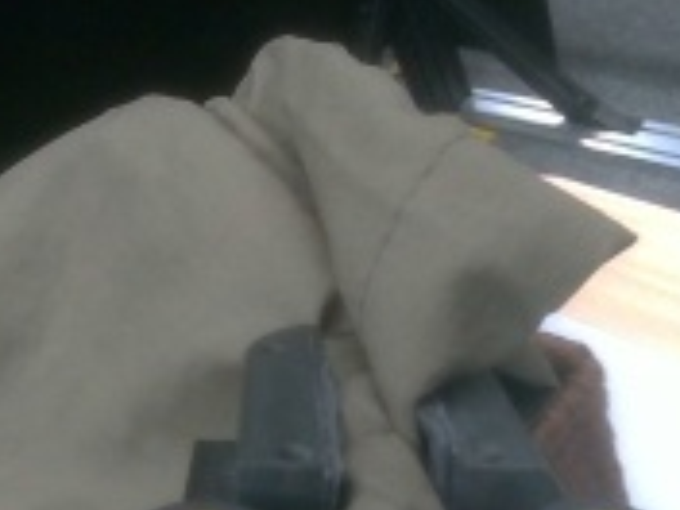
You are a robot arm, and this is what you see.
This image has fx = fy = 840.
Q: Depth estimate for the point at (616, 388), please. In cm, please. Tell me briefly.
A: About 40 centimeters from the camera.
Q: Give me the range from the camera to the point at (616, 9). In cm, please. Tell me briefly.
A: Approximately 169 centimeters.
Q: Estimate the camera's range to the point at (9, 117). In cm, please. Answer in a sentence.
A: The point at (9, 117) sits about 107 centimeters away.
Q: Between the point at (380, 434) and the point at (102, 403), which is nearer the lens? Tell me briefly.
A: the point at (380, 434)
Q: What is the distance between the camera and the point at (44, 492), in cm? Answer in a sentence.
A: I'd say 15 centimeters.
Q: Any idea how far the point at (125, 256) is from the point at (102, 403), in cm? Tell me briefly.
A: Around 3 centimeters, point to point.
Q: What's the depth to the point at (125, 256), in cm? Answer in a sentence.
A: That's 17 centimeters.
